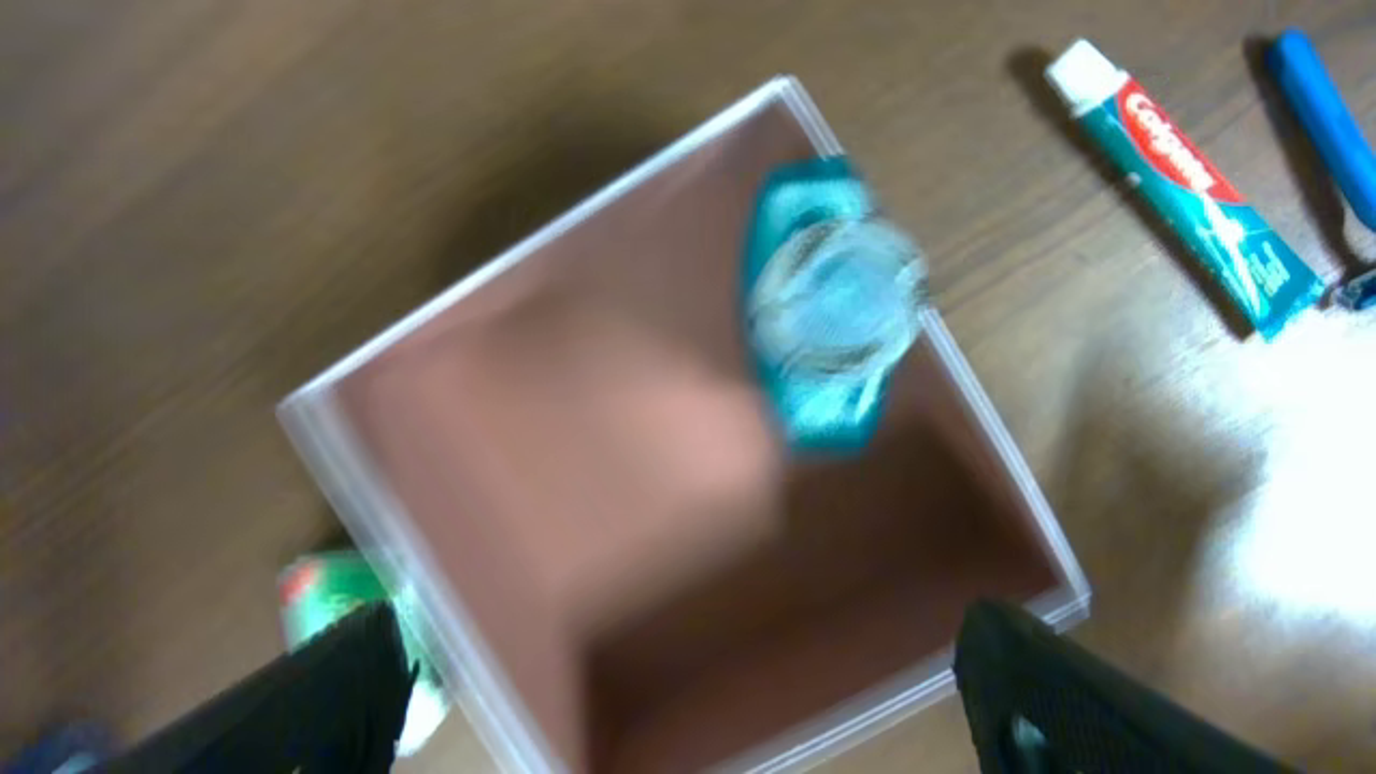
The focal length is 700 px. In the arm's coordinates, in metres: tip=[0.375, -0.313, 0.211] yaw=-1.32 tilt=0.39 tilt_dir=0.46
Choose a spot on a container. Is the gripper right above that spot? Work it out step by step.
Container: pixel (695, 590)
Going straight down, the gripper lands at: (732, 430)
Error right in the image ≈ -0.016 m
Error up in the image ≈ -0.073 m
Image right, in the arm's axes = (cos(yaw), sin(yaw)) = (cos(-1.32), sin(-1.32)) = (0.248, -0.969)
Image up, in the arm's axes = (-sin(yaw), cos(yaw)) = (0.969, 0.248)
Move = error right * image right + error up * image up = -0.016 * (0.248, -0.969) + (-0.073) * (0.969, 0.248) = (-0.075, -0.003) m
Target = tip + move = (0.375, -0.313) + (-0.075, -0.003) = (0.300, -0.316) m
Length of the move = sqrt((-0.075)^2 + (-0.003)^2) = 0.075 m
Lined up (within 0.02 m)? 0.075 >= 0.02, so no
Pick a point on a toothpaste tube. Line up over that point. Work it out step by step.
Toothpaste tube: pixel (1273, 287)
Going straight down, the gripper lands at: (732, 430)
Error right in the image ≈ 0.219 m
Error up in the image ≈ 0.064 m
Image right, in the arm's axes = (cos(yaw), sin(yaw)) = (cos(-1.32), sin(-1.32)) = (0.248, -0.969)
Image up, in the arm's axes = (-sin(yaw), cos(yaw)) = (0.969, 0.248)
Move = error right * image right + error up * image up = 0.219 * (0.248, -0.969) + 0.064 * (0.969, 0.248) = (0.116, -0.196) m
Target = tip + move = (0.375, -0.313) + (0.116, -0.196) = (0.491, -0.509) m
Length of the move = sqrt(0.116^2 + (-0.196)^2) = 0.228 m
Lined up before the move (within 0.02 m)? 0.228 >= 0.02, so no
